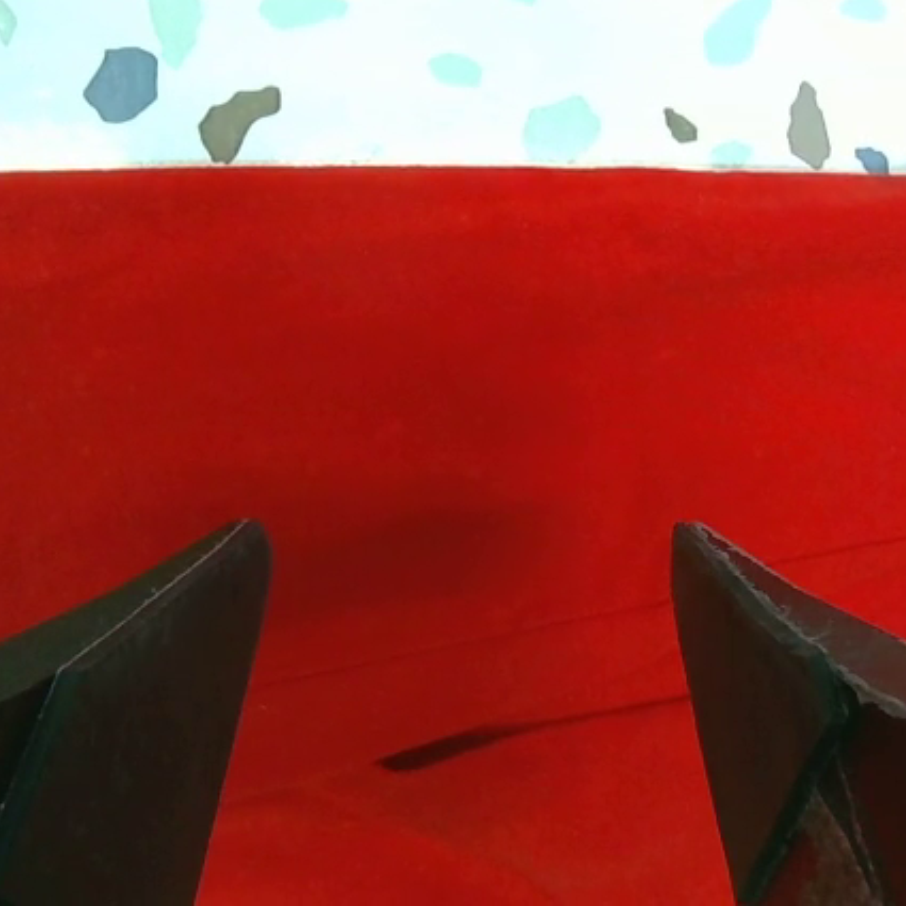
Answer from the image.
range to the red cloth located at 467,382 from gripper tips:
1.8 inches.
